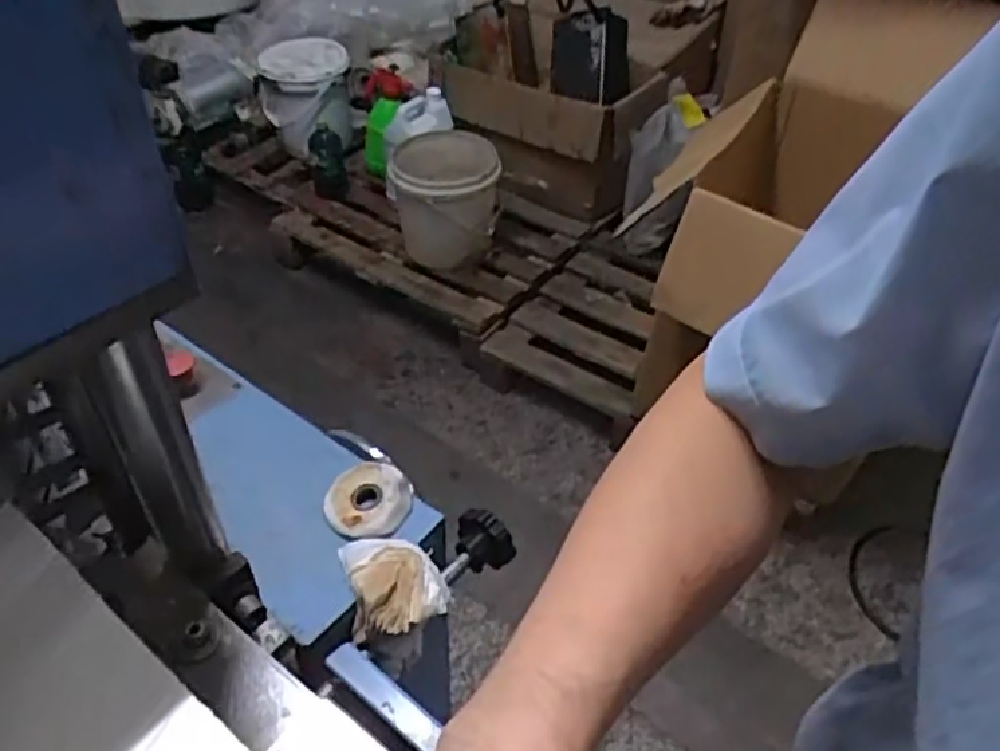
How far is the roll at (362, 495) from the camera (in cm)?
71.1
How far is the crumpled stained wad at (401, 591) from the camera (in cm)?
64.3
